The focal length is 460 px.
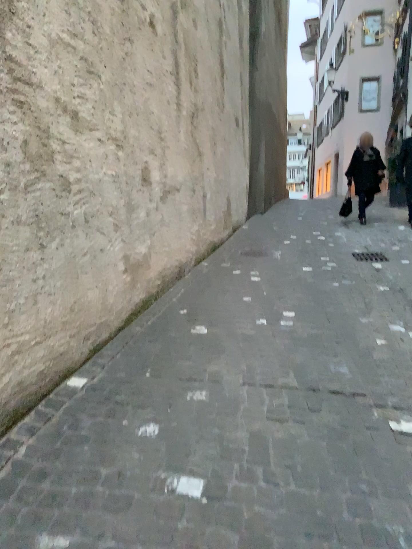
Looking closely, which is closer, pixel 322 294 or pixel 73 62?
pixel 73 62

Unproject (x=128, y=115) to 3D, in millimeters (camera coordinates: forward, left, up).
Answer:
(3090, 516, 1033)

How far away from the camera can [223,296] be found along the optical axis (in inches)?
146

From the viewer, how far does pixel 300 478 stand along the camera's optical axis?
167 cm

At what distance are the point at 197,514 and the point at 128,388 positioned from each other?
0.89 m

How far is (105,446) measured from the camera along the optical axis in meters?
1.84

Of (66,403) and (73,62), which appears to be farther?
(73,62)

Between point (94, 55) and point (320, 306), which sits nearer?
point (94, 55)

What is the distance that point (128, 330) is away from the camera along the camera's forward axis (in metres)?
3.02

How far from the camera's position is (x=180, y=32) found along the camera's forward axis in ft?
14.1

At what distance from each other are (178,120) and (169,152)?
44cm

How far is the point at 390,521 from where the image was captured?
4.90 feet

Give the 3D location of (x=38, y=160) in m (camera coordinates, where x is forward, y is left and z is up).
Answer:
(2.11, 0.77, 0.50)

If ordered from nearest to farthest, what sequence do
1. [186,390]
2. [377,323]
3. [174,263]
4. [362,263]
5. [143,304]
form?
1. [186,390]
2. [377,323]
3. [143,304]
4. [174,263]
5. [362,263]

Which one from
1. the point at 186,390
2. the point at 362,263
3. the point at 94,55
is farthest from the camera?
the point at 362,263

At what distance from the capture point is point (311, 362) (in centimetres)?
260

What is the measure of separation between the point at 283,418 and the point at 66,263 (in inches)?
51.4

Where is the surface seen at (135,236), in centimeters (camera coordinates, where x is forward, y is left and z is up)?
(325, 50, 23)

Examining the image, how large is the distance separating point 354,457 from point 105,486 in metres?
0.96

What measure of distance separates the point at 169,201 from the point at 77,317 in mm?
1799

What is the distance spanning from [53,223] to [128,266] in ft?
3.17

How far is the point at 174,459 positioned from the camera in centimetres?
177

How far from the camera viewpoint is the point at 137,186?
326 centimetres
